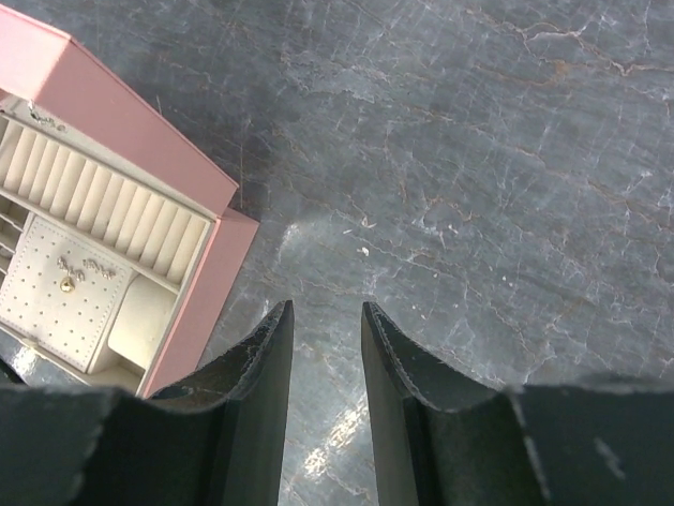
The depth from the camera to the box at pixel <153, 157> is 8.3 inches.
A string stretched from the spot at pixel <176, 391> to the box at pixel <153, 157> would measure 6.6 inches.
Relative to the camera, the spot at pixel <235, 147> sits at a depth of 15.4 inches.
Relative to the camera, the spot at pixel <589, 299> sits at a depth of 13.1 inches.
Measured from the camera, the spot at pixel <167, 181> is 9.1 inches away.
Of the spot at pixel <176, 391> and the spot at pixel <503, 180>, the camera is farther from the spot at pixel <503, 180>.
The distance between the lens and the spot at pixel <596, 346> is 13.1 inches.
